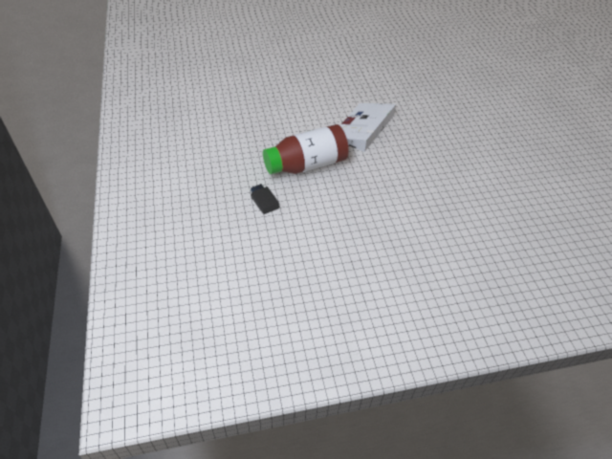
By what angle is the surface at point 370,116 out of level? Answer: 21°
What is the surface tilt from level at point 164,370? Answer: 0°
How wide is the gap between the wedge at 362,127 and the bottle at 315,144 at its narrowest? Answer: 0.6 in
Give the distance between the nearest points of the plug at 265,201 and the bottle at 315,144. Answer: 0.6 in
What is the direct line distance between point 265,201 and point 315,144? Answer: 3.5 in
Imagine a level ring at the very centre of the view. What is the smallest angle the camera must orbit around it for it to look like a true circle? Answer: 40°
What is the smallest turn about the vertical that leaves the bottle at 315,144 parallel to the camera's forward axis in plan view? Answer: 64°
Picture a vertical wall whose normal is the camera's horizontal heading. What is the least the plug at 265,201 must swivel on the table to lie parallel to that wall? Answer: 60°
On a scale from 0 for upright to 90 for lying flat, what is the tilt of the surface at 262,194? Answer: 89°
